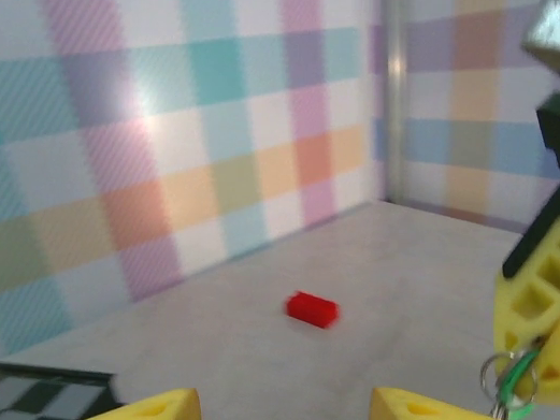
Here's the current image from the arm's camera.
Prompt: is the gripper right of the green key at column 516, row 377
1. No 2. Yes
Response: 1. No

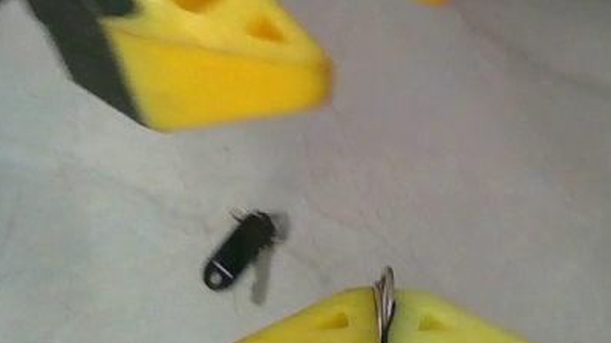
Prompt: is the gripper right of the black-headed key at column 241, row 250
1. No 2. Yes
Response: 2. Yes

